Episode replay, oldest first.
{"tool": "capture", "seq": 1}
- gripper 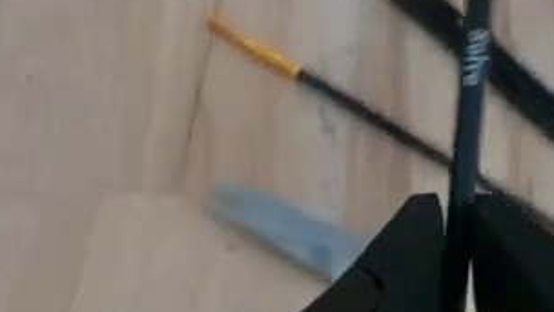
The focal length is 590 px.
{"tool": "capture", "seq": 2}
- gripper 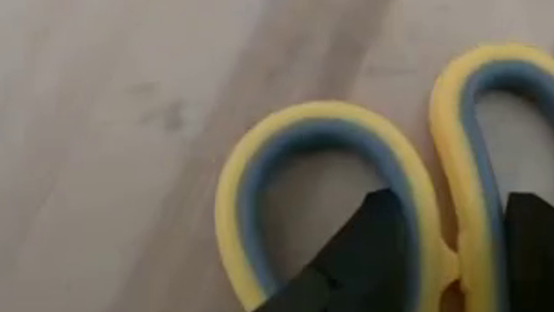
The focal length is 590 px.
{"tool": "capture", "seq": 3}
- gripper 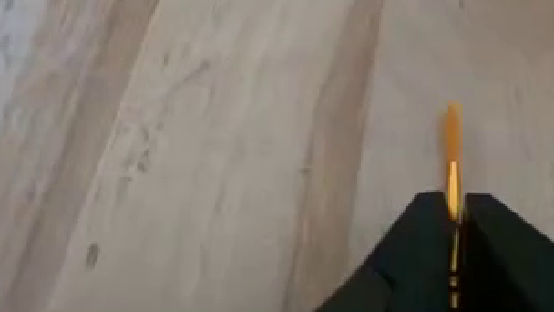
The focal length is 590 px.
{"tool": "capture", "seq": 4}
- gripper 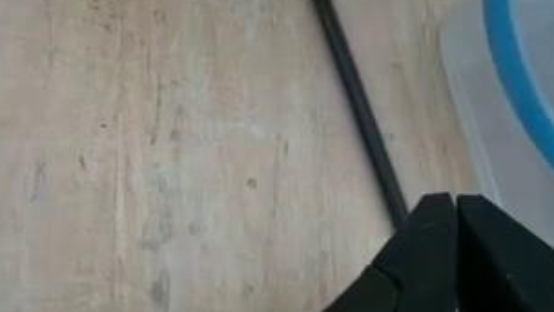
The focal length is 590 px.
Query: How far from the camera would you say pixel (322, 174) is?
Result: about 142 mm
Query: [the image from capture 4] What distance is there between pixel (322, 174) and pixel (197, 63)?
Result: about 39 mm
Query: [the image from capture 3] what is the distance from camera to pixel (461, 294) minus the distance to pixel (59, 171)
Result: about -23 mm
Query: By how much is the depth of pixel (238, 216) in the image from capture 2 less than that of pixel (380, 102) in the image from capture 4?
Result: 62 mm
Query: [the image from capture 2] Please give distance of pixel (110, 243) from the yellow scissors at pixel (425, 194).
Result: about 48 mm
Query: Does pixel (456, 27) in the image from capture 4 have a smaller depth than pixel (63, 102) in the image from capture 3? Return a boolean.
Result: false
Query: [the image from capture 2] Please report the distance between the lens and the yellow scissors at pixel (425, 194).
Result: about 87 mm
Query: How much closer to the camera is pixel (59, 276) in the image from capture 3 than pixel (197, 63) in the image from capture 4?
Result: 36 mm
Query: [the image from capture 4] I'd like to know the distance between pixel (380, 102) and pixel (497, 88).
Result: about 32 mm
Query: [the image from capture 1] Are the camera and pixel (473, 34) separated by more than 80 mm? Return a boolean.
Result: true
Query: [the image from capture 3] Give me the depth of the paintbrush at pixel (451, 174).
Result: about 110 mm
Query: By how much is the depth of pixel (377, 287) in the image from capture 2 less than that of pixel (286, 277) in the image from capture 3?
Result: 38 mm
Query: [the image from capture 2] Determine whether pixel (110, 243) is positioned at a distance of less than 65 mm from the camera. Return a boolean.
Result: false
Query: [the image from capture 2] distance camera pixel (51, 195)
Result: about 98 mm
